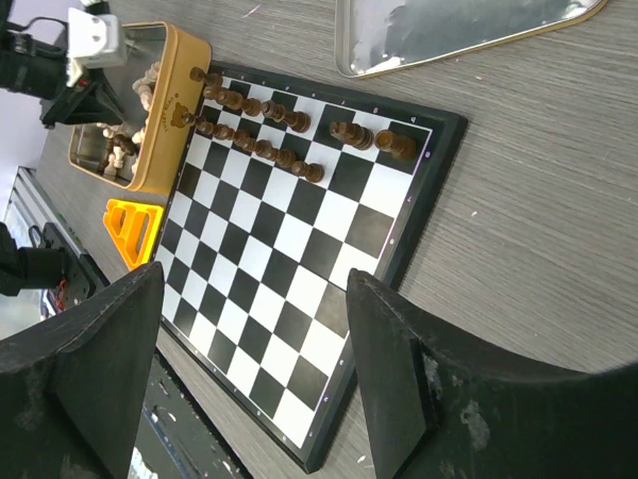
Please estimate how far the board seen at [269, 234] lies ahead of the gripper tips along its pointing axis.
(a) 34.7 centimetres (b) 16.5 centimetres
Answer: b
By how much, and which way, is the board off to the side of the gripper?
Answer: 1.0 centimetres to the right
